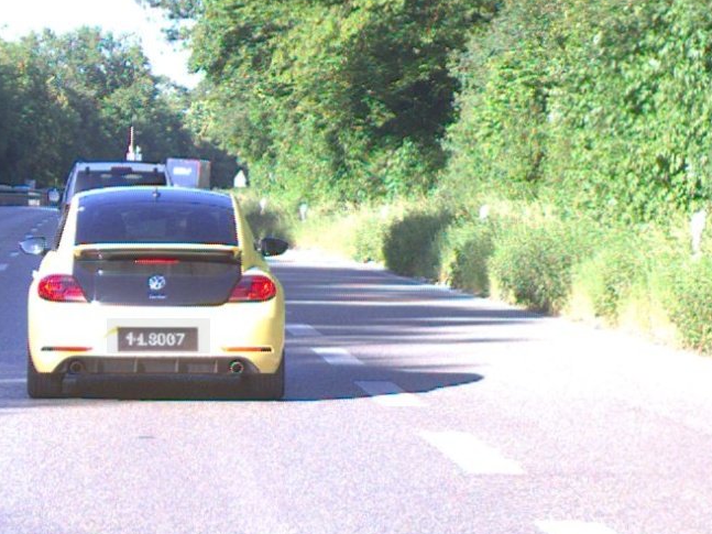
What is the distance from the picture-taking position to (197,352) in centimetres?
2449

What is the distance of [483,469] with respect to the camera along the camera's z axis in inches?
777

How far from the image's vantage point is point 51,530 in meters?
16.4

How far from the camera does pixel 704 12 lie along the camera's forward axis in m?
54.1

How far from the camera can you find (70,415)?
24.2m

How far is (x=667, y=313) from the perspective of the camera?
38925 mm

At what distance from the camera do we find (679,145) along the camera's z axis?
181ft

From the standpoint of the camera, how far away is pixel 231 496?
711 inches
